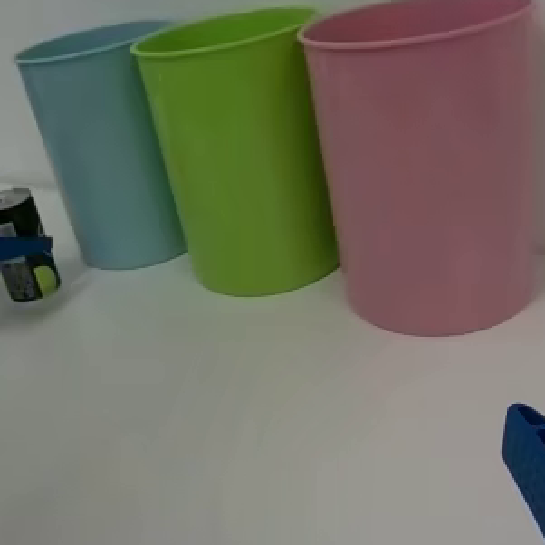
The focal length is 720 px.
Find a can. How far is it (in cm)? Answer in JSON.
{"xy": [19, 212], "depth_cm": 64.5}
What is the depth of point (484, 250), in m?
0.467
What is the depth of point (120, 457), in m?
0.460
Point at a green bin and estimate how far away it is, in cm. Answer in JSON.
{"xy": [236, 124], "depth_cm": 52.6}
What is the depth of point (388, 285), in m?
0.498
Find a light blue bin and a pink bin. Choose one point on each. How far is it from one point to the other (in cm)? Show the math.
Light blue bin: pixel (91, 107), depth ≈ 61.6 cm
Pink bin: pixel (426, 136), depth ≈ 42.5 cm
Difference in the image plane ≈ 24.5 cm
Depth difference = 61.6 − 42.5 = 19.1 cm
Total distance = √(difference in the image plane² + depth difference²) = √(24.5² + 19.1²) = 31.1 cm
